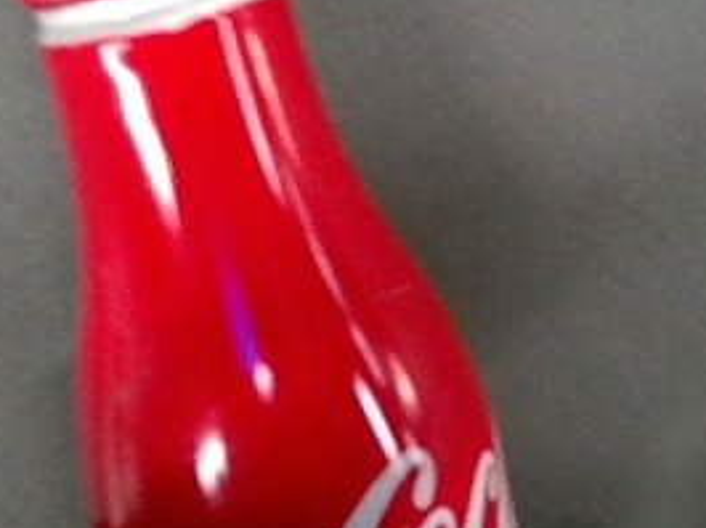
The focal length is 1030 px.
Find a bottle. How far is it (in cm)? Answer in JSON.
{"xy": [272, 386], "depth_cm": 11.4}
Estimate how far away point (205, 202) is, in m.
0.113
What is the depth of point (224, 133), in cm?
11.3
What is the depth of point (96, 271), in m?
0.121
